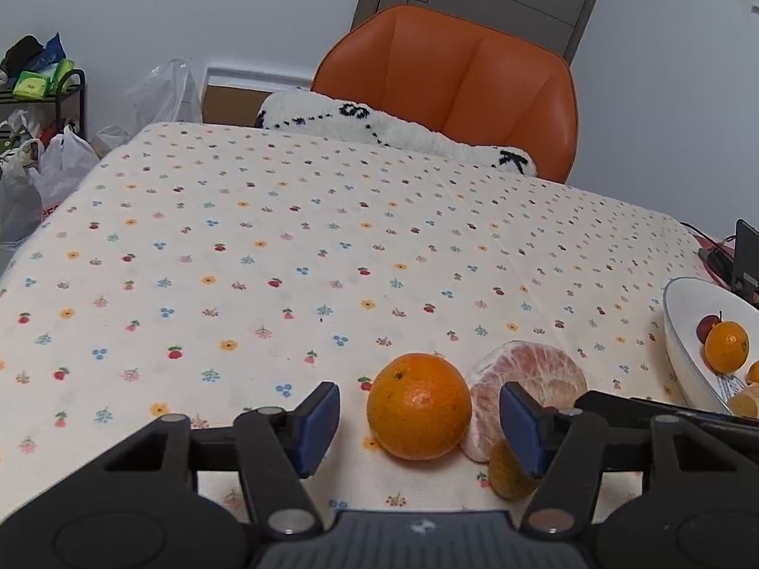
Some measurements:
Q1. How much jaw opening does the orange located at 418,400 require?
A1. 4.1cm

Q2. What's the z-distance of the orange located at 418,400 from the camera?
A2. 16.1cm

